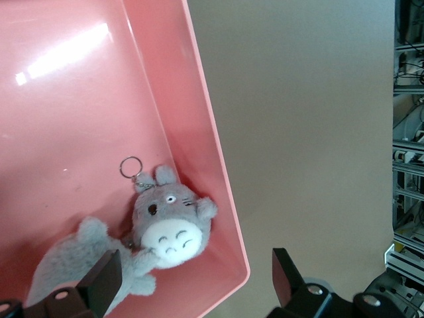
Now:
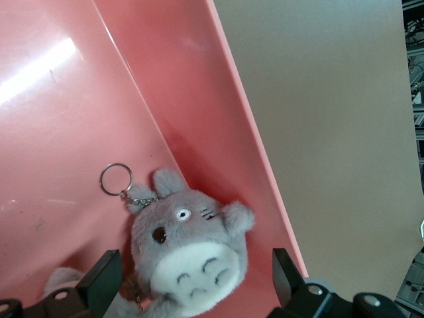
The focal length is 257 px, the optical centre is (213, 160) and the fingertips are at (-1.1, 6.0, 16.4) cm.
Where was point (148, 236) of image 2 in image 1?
[145, 208]
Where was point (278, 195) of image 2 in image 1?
[231, 197]
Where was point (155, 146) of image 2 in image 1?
[160, 148]
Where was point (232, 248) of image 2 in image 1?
[198, 227]
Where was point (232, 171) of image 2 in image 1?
[207, 177]
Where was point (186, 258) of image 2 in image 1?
[166, 227]
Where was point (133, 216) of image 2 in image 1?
[137, 194]
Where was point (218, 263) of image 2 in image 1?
[187, 234]
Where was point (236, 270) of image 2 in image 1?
[199, 242]
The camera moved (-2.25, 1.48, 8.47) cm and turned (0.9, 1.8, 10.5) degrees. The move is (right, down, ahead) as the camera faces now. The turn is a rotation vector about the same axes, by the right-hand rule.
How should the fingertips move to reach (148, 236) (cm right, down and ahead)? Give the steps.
In image 1: (145, 208)
Lens distortion: small, but the point shifts too little to triangulate reliably
Estimated depth ≈ 17.3 cm
Right of the camera = (x − centre x) × depth ÷ focal length = (148 − 213) × 17.3 ÷ 257 = -4.4 cm
Down from the camera = (y − centre y) × depth ÷ focal length = (236 − 160) × 17.3 ÷ 257 = 5.1 cm
Offset = (right, down, depth) − fingertips = (-4.4, 5.1, 17.3) − (-1.1, 6.0, 16.4) = (-3.3, -0.9, 0.9) cm
Between the fingers? maybe
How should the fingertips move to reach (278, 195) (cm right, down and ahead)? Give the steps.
In image 1: (231, 197)
Lens distortion: small
Without the rotation = (231, 197) rotated by (-0.9, -1.8, -10.5) degrees = (230, 198)
Shift in x = 230 − 278 = -48 px
Pixels from centre = 230 − 213 = 17 px
Depth = (focal length × move right − pixels from centre × move ahead) ÷ shift = (257 × (-2.25) − 17 × 8.47) ÷ (-48) = (-578.25 − 143.99) ÷ (-48) = -722.24 ÷ (-48) = 15.0 cm
Right of the camera = (x − centre x) × depth ÷ focal length = (278 − 213) × 15.0 ÷ 257 = 3.8 cm
Down from the camera = (y − centre y) × depth ÷ focal length = (195 − 160) × 15.0 ÷ 257 = 2.0 cm
Offset = (right, down, depth) − fingertips = (3.8, 2.0, 15.0) − (-1.1, 6.0, 16.4) = (4.9, -4.0, -1.4) cm
Between the fingers? no
